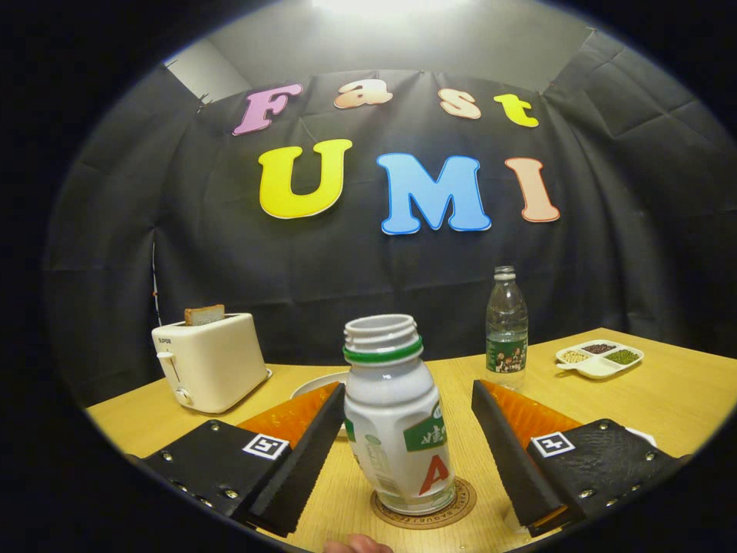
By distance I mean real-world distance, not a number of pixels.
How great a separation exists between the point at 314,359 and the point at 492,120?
1154mm

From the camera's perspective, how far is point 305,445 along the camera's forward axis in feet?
0.250

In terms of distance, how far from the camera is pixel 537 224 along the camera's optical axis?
67.5 centimetres

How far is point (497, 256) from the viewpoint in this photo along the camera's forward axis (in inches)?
26.51

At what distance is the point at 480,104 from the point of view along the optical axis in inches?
28.64

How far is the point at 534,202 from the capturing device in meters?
0.672

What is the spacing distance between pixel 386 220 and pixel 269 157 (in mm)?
495

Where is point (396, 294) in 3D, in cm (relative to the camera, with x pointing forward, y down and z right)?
(67.6, 5.6, 7.5)

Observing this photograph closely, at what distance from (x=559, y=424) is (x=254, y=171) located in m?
0.938

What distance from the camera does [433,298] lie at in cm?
67.2

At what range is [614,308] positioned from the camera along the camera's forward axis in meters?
0.572

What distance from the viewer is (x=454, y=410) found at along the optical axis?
284 millimetres

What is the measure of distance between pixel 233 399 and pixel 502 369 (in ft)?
1.348

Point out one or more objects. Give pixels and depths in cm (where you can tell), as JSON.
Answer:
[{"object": "wooden table", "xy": [682, 392]}, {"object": "coaster", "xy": [426, 521]}, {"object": "bottle", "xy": [397, 418], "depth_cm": 9.8}]

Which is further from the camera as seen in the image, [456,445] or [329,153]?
[329,153]

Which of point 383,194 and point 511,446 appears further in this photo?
point 383,194

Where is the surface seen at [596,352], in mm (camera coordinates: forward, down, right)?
(311, 165, 424)
